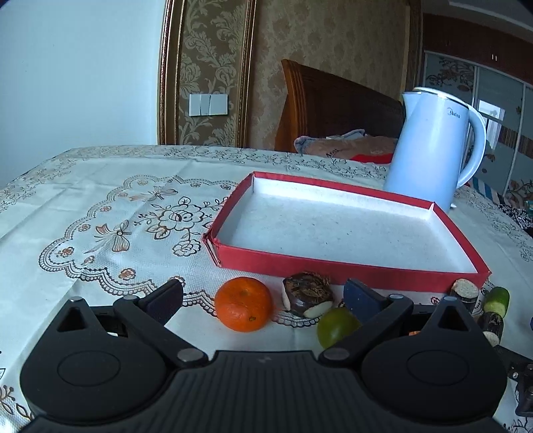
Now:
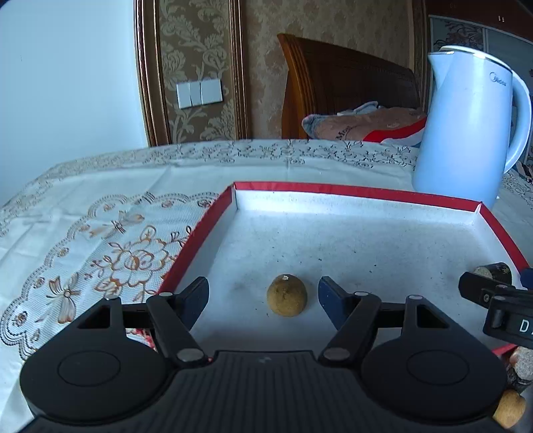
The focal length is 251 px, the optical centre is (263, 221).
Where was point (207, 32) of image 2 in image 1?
[222, 51]
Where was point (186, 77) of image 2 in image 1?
[199, 88]
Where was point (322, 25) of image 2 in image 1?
[322, 54]
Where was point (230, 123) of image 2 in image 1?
[230, 135]
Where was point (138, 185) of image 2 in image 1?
[165, 170]
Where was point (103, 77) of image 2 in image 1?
[126, 76]
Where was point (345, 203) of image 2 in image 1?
[331, 194]
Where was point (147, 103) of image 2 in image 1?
[162, 107]
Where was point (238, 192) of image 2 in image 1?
[256, 179]
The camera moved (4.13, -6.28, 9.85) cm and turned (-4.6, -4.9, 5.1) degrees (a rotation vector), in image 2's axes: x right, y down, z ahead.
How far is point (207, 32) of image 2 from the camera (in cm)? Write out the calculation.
Match in image 1: (222, 51)
Lens distortion: too large to triangulate
Estimated depth ≈ 70.1 cm
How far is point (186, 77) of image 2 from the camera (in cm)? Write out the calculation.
Match in image 1: (199, 88)
Lens distortion: too large to triangulate
Estimated depth ≈ 74.4 cm
